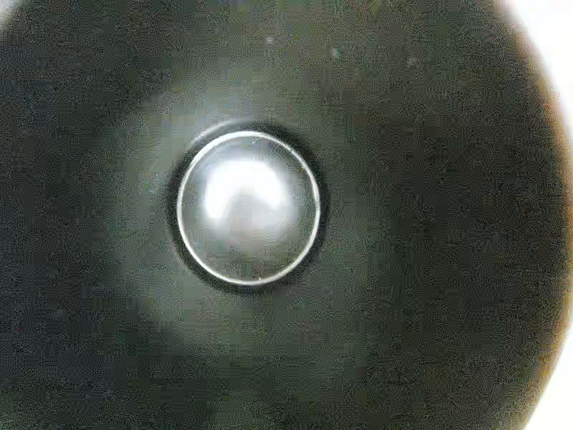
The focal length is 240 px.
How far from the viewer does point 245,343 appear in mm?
108

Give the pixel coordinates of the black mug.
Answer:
(69,223)

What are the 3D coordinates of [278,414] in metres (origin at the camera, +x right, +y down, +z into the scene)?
(-0.002, 0.045, 0.060)

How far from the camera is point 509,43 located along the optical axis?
0.063m

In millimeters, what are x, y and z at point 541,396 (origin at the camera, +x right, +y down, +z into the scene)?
(54, 36, 61)

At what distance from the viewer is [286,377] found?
0.313 ft

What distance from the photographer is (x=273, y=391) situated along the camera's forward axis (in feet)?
0.218

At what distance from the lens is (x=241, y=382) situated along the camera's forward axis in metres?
0.068

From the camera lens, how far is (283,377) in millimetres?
95

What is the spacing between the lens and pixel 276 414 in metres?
0.059

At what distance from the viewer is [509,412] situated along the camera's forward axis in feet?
0.206
